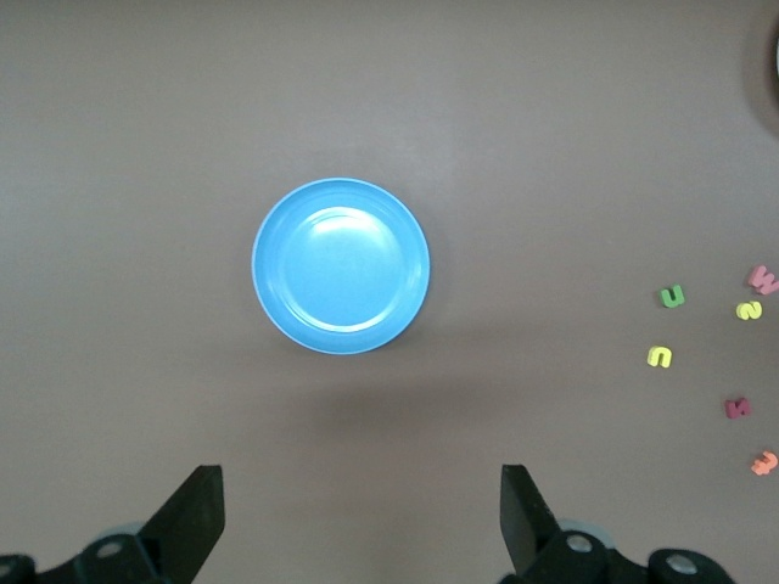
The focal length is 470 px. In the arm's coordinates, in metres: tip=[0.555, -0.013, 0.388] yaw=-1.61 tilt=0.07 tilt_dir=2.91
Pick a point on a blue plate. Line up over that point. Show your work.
Blue plate: at (341, 264)
Where the gripper would land: (389, 298)
Error right in the picture: about -0.055 m
Error up in the picture: about 0.040 m
Picture right, in the arm's axes = (cos(yaw), sin(yaw)) = (cos(-1.61), sin(-1.61)) = (-0.039, -0.999)
Picture up, in the arm's axes = (-sin(yaw), cos(yaw)) = (0.999, -0.039)
Move = error right * picture right + error up * picture up = -0.055 * (-0.039, -0.999) + 0.040 * (0.999, -0.039) = (0.042, 0.053) m
Goal = tip + move = (0.555, -0.013) + (0.042, 0.053) = (0.597, 0.040) m
Distance to move = sqrt(0.042^2 + 0.053^2) = 0.068 m
Already lined up (within 0.02 m)? 0.068 >= 0.02, so no
